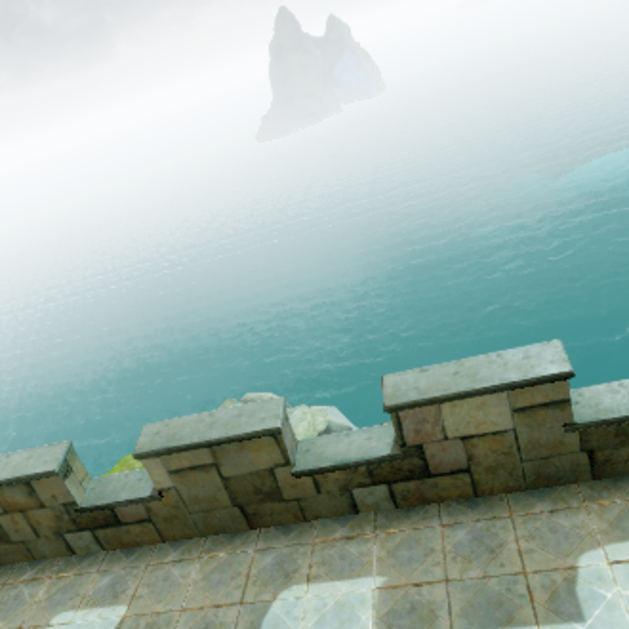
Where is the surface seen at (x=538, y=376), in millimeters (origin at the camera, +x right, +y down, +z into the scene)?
(2729, 806, 7570)

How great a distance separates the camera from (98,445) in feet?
207

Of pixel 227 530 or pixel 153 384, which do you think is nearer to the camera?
pixel 227 530

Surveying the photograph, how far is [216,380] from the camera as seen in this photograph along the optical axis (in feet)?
225

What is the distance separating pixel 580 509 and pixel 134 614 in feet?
20.6

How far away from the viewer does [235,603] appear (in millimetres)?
7904

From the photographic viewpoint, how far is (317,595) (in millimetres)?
7665

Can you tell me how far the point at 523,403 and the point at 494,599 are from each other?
7.95ft

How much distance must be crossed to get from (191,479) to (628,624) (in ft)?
19.2

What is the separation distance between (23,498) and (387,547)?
232 inches

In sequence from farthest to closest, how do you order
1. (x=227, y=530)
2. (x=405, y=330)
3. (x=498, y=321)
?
(x=498, y=321), (x=405, y=330), (x=227, y=530)

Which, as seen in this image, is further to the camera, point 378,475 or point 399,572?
point 378,475

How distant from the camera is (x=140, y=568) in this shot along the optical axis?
29.9 ft

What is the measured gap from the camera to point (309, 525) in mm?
8936

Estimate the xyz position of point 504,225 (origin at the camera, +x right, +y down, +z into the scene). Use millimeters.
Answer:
(23174, -10380, 78020)

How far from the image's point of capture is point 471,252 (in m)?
76.8

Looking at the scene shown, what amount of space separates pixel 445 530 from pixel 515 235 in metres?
71.4

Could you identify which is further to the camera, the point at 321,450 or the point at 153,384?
the point at 153,384

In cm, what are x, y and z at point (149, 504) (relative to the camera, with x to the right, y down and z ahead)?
(-261, 301, 921)

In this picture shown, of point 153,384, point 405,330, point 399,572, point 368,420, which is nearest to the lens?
point 399,572

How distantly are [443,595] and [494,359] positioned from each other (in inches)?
120

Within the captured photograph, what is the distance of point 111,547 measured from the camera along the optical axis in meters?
9.73

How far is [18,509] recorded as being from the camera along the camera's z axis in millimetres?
9581
